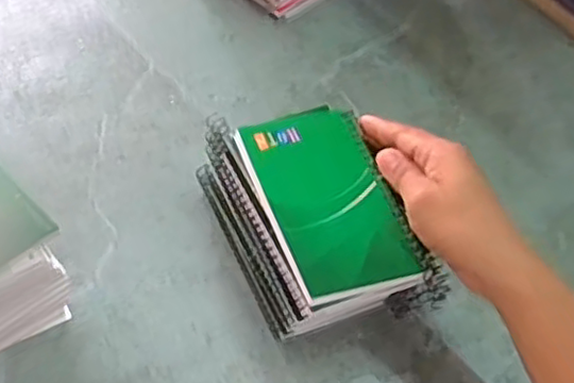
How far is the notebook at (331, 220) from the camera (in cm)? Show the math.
Edge pixels: (288, 115), (375, 289)
True size ≈ 12.3 cm
Apparent size = √((375 - 288)² + (289 - 115)²) = 195 px
Focal length ≈ 710 px
Depth = focal length × true size / apparent size = 710 × 12.3 / 195 = 44.8 cm
